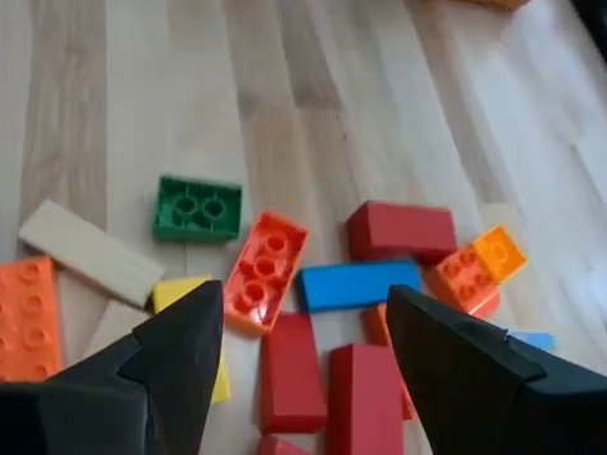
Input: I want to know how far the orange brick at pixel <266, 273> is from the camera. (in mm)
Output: The orange brick at pixel <266, 273> sits about 227 millimetres away.
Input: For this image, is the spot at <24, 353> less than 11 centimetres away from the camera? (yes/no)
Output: no
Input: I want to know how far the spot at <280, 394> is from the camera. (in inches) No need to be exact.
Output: Estimated at 8 inches.
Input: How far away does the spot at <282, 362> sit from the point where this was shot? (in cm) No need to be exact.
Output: Estimated at 21 centimetres.
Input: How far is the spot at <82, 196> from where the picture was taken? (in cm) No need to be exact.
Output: Looks like 23 centimetres.
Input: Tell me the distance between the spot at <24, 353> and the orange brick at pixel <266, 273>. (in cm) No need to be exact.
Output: Approximately 12 centimetres.
